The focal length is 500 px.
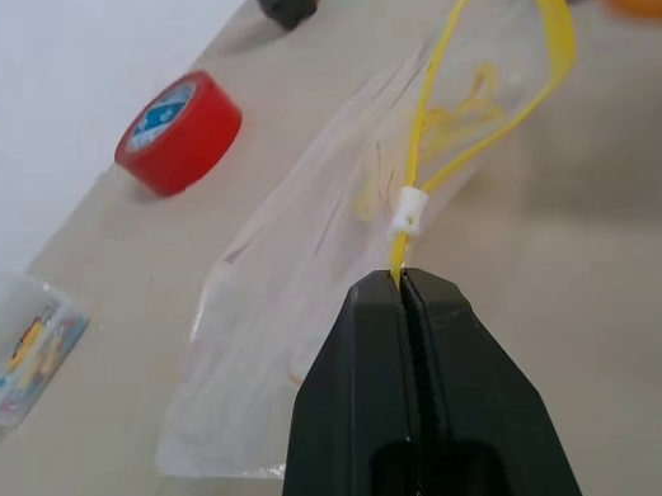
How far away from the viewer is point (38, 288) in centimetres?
43.6

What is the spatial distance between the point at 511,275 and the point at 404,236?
0.10m

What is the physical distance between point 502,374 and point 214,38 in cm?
67.8

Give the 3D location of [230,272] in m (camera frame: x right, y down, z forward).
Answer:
(-0.050, 0.012, 0.250)

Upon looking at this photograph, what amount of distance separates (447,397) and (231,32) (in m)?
0.64

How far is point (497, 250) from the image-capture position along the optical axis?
7.62 inches

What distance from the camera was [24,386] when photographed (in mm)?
356

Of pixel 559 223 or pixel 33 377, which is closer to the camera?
pixel 559 223

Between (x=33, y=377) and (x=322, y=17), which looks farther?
(x=322, y=17)

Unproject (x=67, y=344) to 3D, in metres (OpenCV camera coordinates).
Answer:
(-0.192, 0.071, 0.371)

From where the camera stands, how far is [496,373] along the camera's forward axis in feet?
0.21

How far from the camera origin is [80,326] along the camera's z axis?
1.236 ft

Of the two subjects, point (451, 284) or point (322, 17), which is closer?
point (451, 284)

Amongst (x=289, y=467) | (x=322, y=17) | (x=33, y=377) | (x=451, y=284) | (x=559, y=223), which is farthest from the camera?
(x=322, y=17)

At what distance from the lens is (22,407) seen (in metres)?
0.35

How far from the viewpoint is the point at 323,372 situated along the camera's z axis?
0.226ft

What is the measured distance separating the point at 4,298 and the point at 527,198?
0.44m

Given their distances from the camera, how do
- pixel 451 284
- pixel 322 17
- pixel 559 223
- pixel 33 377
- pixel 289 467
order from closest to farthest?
pixel 289 467 → pixel 451 284 → pixel 559 223 → pixel 33 377 → pixel 322 17

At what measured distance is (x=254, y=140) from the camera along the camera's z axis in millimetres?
402

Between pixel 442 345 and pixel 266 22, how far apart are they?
1.878 feet

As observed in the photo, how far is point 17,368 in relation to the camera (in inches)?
14.05

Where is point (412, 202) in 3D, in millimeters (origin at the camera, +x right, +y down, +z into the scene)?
(17, -10, 104)

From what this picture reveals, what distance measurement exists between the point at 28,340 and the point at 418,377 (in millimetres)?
424
